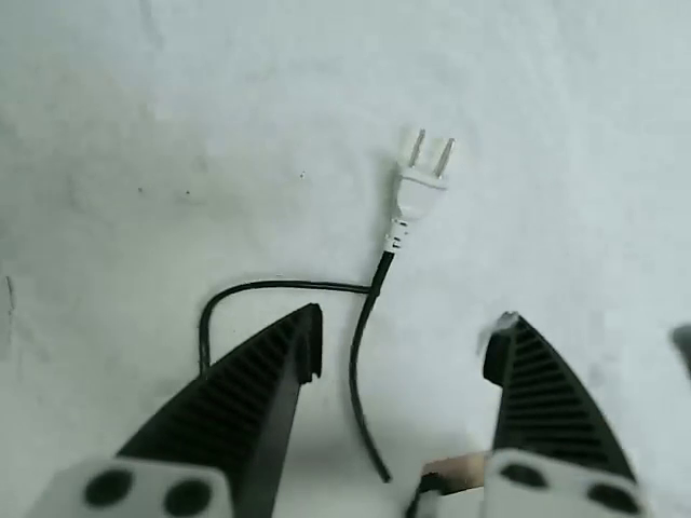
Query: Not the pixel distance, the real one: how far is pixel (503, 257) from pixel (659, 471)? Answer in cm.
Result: 15.0 cm.
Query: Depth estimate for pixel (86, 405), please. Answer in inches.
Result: 10.6 in.
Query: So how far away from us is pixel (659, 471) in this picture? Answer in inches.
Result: 10.1 in.
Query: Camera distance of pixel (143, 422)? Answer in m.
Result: 0.271 m.
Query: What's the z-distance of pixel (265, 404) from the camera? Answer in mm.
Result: 96 mm.
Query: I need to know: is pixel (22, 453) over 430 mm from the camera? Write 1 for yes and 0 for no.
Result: 0
